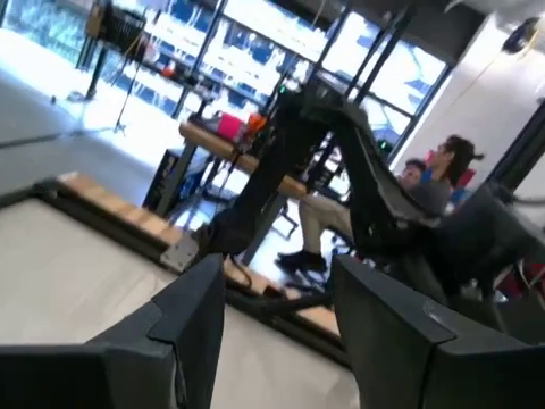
Prompt: Give the depth of the spot at (x=479, y=269) relative to the camera. (Unit: cm) No need to be exact.
Response: 32

Prompt: what depth is the spot at (x=215, y=370) at
(Unit: cm) No need to be exact.
Response: 9

Prompt: At what distance from the camera does the spot at (x=208, y=236) appear in cm? No need to be exact.
Response: 67

Prompt: quick q: the spot at (x=202, y=317) under 14 centimetres from the cam? Return a boolean.
Response: True

Prompt: Which one is closer up, the spot at (x=45, y=132) or the spot at (x=401, y=326)?
Response: spot at (x=401, y=326)

Prompt: how far apart the spot at (x=479, y=269) and the spot at (x=367, y=292)
(Unit: cm) No need to be exact.
Response: 29

Prompt: So how far away from us is the spot at (x=367, y=292) in this picture in cm? No need to be exact.
Response: 8

